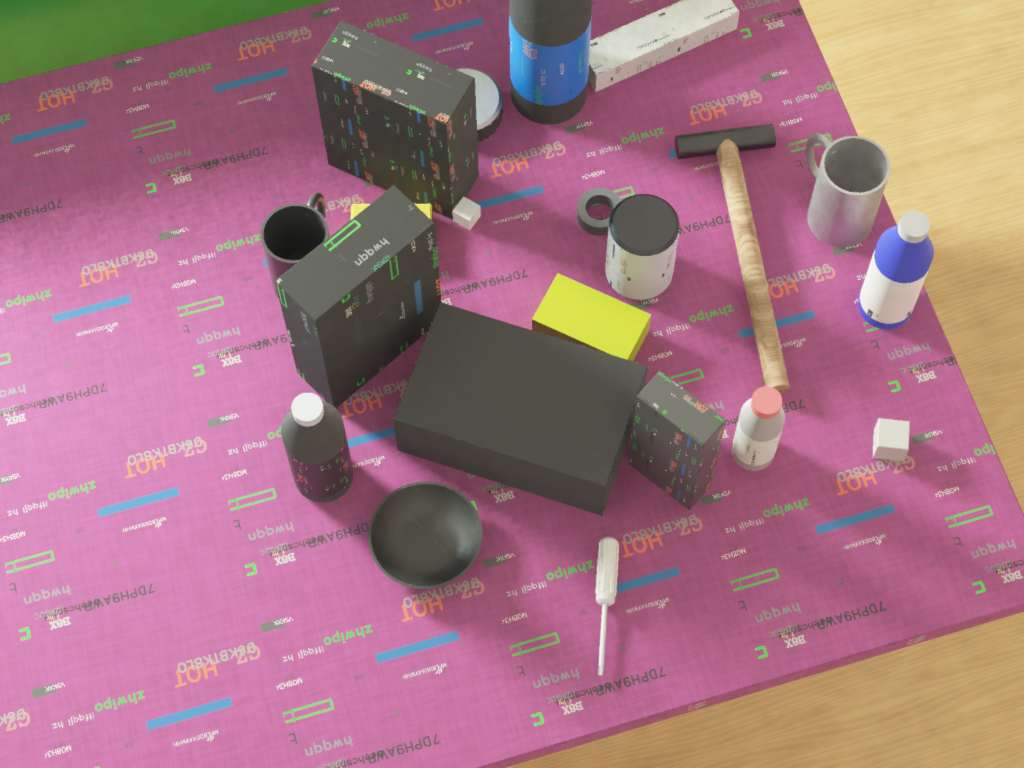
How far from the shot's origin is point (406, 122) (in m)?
2.069

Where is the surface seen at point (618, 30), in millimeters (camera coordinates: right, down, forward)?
(121, -403, 2274)

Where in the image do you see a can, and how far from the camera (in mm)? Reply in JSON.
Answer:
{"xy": [641, 246], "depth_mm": 2073}

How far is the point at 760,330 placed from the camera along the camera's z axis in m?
2.129

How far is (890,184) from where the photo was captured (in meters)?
3.272

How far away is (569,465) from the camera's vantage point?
6.559ft

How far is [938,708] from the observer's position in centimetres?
290.7

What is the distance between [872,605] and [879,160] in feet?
1.562

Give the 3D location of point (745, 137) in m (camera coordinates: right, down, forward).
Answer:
(0.261, -0.275, 2.226)

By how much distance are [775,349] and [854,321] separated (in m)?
0.105

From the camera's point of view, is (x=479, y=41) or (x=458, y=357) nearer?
(x=458, y=357)

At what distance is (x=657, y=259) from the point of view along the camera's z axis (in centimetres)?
208.6

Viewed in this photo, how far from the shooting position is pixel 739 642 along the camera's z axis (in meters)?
2.010

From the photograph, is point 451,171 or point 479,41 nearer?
point 451,171

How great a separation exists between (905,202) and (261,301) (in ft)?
4.709

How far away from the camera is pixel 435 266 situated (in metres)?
2.046

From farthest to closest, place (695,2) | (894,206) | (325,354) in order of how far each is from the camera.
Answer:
(894,206), (695,2), (325,354)

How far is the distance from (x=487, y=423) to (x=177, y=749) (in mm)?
446

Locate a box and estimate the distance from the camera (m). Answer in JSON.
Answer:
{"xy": [519, 408], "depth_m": 2.025}
